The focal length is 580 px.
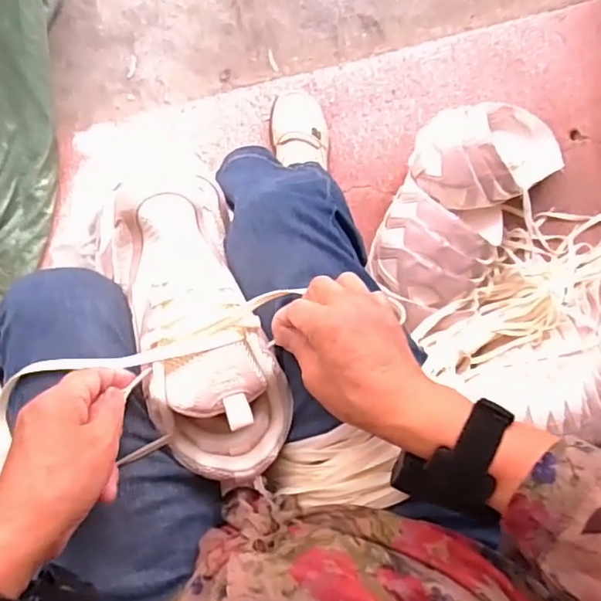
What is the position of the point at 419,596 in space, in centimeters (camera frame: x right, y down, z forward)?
(6.4, 15.9, 30.9)

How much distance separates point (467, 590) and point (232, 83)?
0.817 m

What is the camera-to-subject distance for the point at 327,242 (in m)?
0.449

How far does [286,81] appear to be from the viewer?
3.043ft

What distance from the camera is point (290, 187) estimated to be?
19.07 inches

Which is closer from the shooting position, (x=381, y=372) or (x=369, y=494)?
(x=381, y=372)

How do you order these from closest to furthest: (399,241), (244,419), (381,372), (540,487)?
(540,487), (381,372), (244,419), (399,241)

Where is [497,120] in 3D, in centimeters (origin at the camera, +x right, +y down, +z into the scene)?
(30.8, -28.1, 89.9)

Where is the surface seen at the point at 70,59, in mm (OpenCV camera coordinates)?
(-361, -379, 904)

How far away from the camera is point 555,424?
759 mm

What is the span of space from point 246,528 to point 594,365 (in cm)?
60.0

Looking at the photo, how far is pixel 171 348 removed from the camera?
39.1cm

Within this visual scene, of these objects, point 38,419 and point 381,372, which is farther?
point 381,372

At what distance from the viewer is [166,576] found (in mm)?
383

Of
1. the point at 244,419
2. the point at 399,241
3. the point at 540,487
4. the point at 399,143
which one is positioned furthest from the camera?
the point at 399,143

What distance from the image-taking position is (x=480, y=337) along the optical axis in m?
0.801

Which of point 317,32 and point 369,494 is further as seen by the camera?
point 317,32

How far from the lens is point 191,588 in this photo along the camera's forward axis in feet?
1.141

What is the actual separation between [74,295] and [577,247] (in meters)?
0.805

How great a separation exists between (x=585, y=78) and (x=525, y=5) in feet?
0.542

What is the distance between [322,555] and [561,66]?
97.1 centimetres

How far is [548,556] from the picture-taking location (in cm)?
29.5

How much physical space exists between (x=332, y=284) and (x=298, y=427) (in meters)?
0.118
